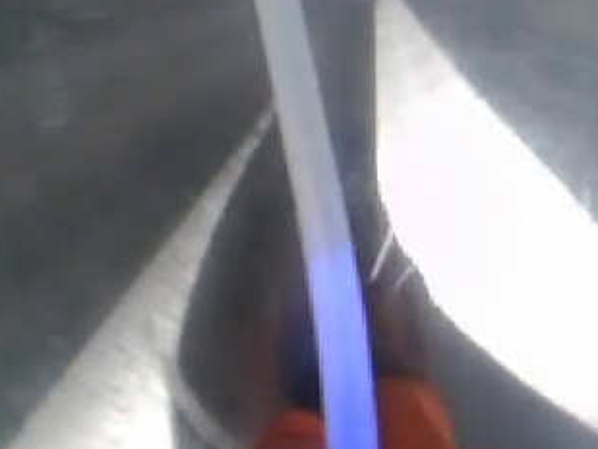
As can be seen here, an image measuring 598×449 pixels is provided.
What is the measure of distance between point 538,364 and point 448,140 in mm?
34

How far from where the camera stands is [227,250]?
13.3 cm

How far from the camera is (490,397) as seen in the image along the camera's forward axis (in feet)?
0.440

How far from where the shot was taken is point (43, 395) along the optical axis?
13.5cm

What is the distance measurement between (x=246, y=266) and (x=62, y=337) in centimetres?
2.7

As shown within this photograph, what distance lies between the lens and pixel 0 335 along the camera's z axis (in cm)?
13.4

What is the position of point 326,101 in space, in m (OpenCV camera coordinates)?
(0.004, -0.017, 0.131)

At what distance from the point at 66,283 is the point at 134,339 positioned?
0.039 ft

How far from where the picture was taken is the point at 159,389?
13.5cm

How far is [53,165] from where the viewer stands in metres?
0.132

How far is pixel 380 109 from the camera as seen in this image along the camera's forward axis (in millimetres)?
131

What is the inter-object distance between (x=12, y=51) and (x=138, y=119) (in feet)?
0.061

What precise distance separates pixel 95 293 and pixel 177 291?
0.011 metres

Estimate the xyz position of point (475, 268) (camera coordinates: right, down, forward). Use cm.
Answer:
(2.5, 0.6, 13.3)

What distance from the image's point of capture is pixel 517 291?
13.3cm

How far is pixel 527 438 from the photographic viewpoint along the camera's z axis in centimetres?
13.5

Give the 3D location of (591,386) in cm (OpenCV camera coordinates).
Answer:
(4.1, 2.3, 13.4)

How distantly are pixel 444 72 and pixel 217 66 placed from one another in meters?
0.031
